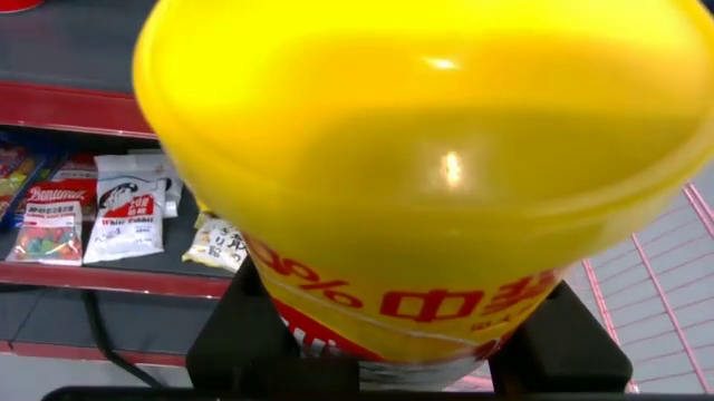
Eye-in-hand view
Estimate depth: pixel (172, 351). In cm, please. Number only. 97.3
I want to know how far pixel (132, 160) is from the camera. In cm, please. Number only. 74.2
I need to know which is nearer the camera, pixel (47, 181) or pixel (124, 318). pixel (47, 181)
